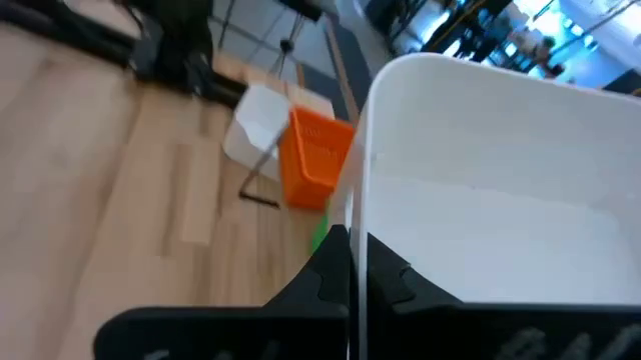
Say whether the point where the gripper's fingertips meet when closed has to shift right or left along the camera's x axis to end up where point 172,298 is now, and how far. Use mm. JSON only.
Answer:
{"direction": "left", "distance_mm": 184}

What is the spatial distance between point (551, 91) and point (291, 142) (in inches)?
10.07

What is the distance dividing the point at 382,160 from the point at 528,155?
3.32 inches

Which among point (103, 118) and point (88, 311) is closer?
point (88, 311)

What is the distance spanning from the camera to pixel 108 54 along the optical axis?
53.3cm

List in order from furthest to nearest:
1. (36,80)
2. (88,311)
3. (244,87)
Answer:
(244,87) > (36,80) > (88,311)

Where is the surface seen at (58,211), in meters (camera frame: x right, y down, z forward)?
(-0.298, 0.033, 0.369)

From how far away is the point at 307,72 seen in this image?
256.5cm

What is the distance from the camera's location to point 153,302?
0.370m

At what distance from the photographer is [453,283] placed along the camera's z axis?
0.562ft

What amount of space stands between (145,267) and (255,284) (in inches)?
5.63

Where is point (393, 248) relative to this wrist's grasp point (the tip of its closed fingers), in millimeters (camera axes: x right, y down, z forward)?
(28, 16, 63)

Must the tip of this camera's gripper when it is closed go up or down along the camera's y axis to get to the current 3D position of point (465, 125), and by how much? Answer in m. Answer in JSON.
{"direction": "up", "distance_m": 0.049}

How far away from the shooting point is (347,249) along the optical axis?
0.087m

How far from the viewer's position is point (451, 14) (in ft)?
13.028

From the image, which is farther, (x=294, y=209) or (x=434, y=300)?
(x=294, y=209)

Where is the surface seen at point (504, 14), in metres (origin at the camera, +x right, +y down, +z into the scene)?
(2.227, -2.030, 3.889)

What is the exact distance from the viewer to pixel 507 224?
0.196 m

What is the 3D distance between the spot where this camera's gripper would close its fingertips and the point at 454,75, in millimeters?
95

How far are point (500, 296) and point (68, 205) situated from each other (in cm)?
44.4

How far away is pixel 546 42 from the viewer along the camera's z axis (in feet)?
12.838

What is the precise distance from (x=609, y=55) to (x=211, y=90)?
4610 mm

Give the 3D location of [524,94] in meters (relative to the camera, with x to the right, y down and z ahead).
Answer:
(0.100, -0.043, 0.158)

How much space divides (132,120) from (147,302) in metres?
0.283

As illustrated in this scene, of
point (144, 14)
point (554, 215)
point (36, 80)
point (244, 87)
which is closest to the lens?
point (554, 215)

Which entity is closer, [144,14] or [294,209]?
[294,209]

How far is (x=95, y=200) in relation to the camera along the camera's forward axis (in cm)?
40.0
